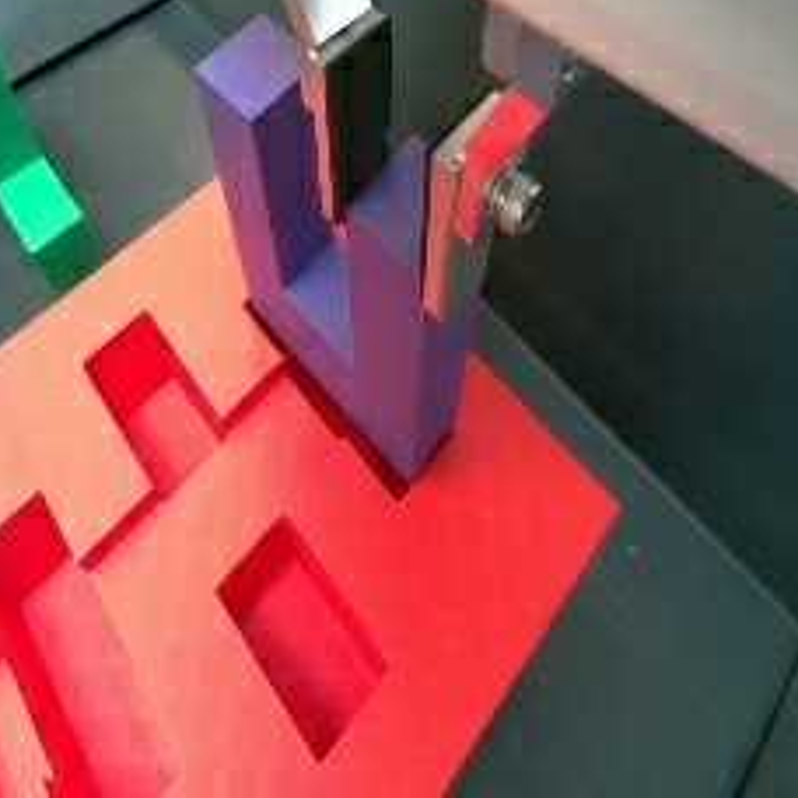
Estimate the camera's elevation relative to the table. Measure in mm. 261 millimetres
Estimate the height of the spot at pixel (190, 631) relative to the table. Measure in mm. 54 millimetres
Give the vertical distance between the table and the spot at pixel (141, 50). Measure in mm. 0 millimetres
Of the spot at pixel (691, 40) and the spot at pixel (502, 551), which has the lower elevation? The spot at pixel (502, 551)
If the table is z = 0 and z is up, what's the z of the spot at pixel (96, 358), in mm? 50 millimetres
